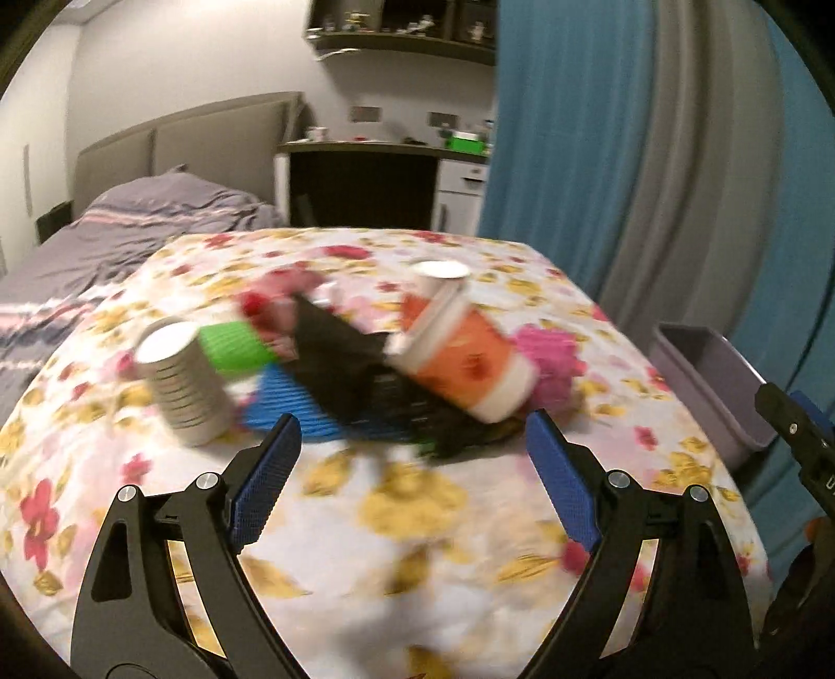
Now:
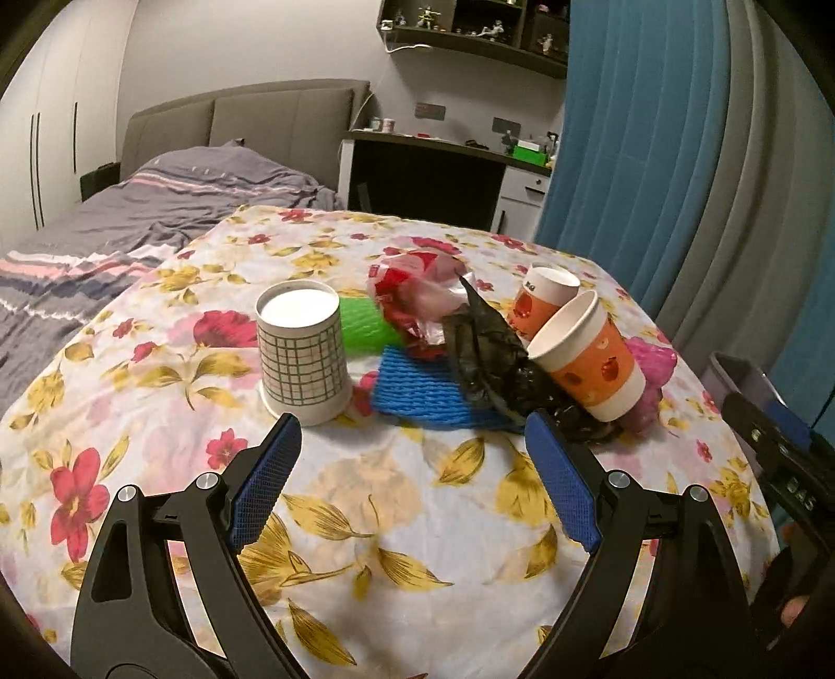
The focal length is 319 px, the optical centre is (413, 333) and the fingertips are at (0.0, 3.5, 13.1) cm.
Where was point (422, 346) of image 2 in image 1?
[289, 362]
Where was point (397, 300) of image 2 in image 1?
[262, 320]
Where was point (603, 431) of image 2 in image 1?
[501, 432]
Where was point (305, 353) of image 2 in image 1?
[169, 382]
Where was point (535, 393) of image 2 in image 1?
[399, 399]
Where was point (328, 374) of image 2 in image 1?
[198, 398]
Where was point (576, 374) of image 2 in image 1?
[437, 377]
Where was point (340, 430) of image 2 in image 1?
[223, 447]
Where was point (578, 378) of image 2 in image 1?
[441, 381]
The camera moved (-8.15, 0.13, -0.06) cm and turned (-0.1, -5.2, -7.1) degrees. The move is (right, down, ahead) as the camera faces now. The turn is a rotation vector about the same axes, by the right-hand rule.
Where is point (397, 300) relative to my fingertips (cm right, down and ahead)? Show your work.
Same point in image 1: (262, 320)
Lens distortion: too large to triangulate
Depth by eye ≈ 23.4 cm
Right of the camera = (x - centre x) · depth / focal length = (397 - 413) · 23.4 / 319 = -1.2 cm
Down from the camera = (y - centre y) · depth / focal length = (300 - 333) · 23.4 / 319 = -2.4 cm
Offset = (right, down, depth) - fingertips = (-1.2, -2.4, 23.4) - (0.0, 3.5, 13.1) = (-1.2, -5.9, 10.3) cm
Between the fingers? no
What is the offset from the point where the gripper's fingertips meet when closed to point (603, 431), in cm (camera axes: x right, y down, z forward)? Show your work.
Same point in image 1: (501, 432)
Lens distortion: too large to triangulate
Depth by eye ≈ 21.2 cm
Right of the camera ≈ 15.2 cm
Down from the camera ≈ 7.9 cm
Offset = (right, down, depth) - fingertips = (15.2, 7.9, 21.2) - (0.0, 3.5, 13.1) = (15.2, 4.4, 8.1) cm
Between the fingers? no
